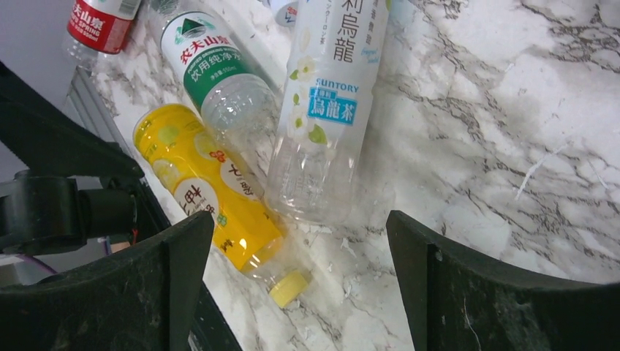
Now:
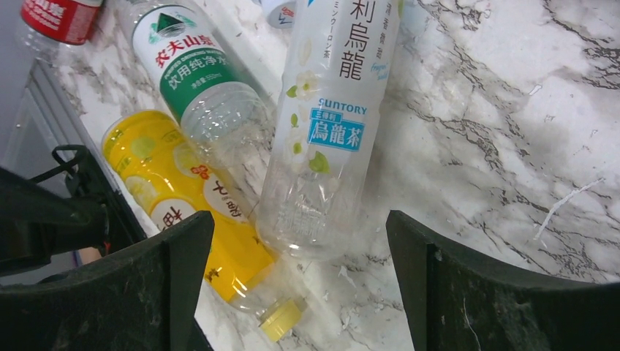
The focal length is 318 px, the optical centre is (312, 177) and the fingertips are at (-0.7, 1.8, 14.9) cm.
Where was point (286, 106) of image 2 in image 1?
[289, 87]
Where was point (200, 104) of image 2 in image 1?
[217, 93]
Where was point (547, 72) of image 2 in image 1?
[519, 51]
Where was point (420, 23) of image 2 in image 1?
[408, 15]
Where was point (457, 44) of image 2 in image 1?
[440, 31]
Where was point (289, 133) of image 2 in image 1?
[291, 110]
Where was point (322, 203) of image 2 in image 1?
[321, 170]
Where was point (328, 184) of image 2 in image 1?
[325, 153]
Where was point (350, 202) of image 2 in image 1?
[347, 171]
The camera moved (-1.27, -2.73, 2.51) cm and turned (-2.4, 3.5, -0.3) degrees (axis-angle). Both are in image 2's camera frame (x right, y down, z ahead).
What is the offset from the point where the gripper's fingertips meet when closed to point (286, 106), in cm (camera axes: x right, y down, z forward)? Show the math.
Match in image 1: (289, 87)
Lens distortion: small
With the camera's turn undone = (289, 87) rotated by (2.4, -3.5, 0.3) degrees = (269, 72)
Parallax in y = 72 - 106 = -34 px
Pixels from centre = 72 - 177 = -105 px
Depth = (focal length * move down - pixels from centre * move ahead) / parallax = (318 * (-2.73) - (-105) * 2.51) / (-34) = (-868.14 - (-263.55)) / (-34) = -604.59 / (-34) = 17.8 cm
Right of the camera = (x - centre x) * depth / focal length = (286 - 312) * 17.8 / 318 = -1.5 cm
Down from the camera = (y - centre y) * depth / focal length = (106 - 177) * 17.8 / 318 = -4.0 cm
Offset = (right, down, depth) - fingertips = (-1.5, -4.0, 17.8) - (-0.7, 1.8, 14.9) = (-0.8, -5.8, 2.9) cm
Would the fingertips close on that exact spot? no
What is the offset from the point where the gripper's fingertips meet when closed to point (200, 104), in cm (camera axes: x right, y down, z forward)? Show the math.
Match in image 1: (217, 93)
Lens distortion: small
With the camera's turn undone = (217, 93) rotated by (2.4, -3.5, 0.3) degrees = (195, 76)
Parallax in y = 76 - 104 = -28 px
Pixels from centre = 76 - 177 = -101 px
Depth = (focal length * move down - pixels from centre * move ahead) / parallax = (318 * (-2.73) - (-101) * 2.51) / (-28) = (-868.14 - (-253.51)) / (-28) = -614.63 / (-28) = 22.0 cm
Right of the camera = (x - centre x) * depth / focal length = (200 - 312) * 22.0 / 318 = -7.7 cm
Down from the camera = (y - centre y) * depth / focal length = (104 - 177) * 22.0 / 318 = -5.1 cm
Offset = (right, down, depth) - fingertips = (-7.7, -5.1, 22.0) - (-0.7, 1.8, 14.9) = (-7.0, -6.9, 7.1) cm
Would the fingertips close on that exact spot? no
